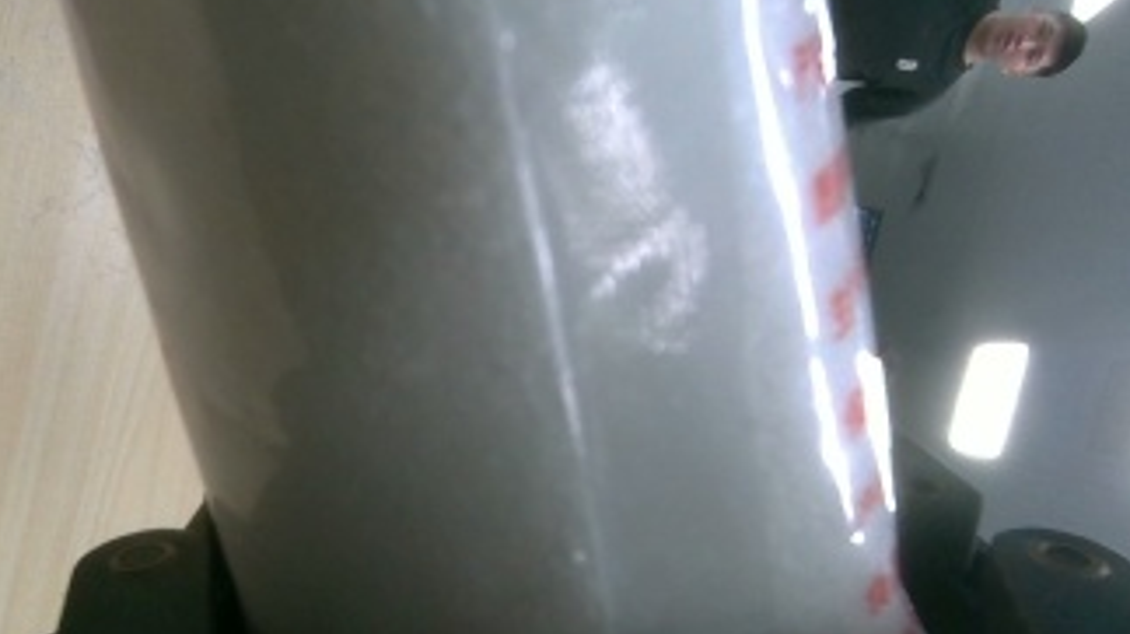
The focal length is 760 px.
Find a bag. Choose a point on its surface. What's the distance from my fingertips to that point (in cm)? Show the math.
Where the fingertips would meet: pixel (541, 408), depth ≈ 11.2 cm
Bag: pixel (512, 327), depth ≈ 6.0 cm
Ahead = object depth - fingertip depth = 6.0 - 11.2 = -5.2 cm
Right of the fingertips ≈ -0.6 cm
Down from the fingertips ≈ -0.9 cm
Total distance = √(ahead² + right² + down²) = √((-5.2)² + (-0.6)² + (-0.9)²) = 5.3 cm
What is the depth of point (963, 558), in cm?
7.4
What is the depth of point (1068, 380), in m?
2.051
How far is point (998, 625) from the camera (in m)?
0.065
